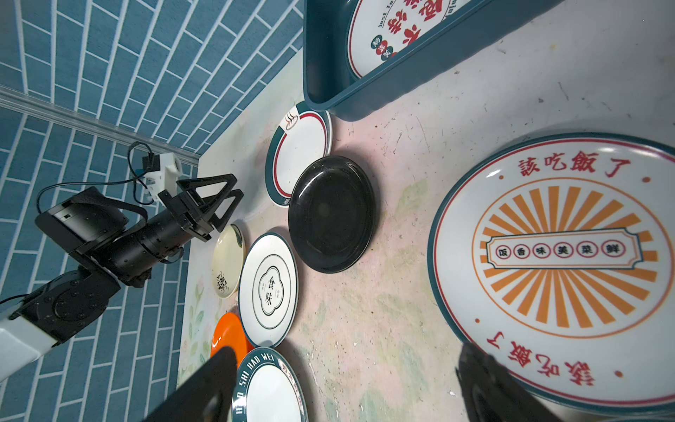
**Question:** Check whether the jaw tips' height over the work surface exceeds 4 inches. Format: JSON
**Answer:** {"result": true}

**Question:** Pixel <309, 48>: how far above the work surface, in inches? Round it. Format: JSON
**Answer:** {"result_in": 3}

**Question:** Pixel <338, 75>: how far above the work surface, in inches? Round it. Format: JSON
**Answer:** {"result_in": 1}

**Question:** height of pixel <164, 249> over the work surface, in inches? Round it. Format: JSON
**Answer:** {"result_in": 6}

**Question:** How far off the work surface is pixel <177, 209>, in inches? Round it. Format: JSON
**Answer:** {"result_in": 6}

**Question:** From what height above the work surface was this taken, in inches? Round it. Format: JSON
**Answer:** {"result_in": 10}

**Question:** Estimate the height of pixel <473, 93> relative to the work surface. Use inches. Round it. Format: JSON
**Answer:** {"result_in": 0}

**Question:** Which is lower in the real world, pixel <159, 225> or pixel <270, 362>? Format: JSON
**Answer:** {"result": "pixel <270, 362>"}

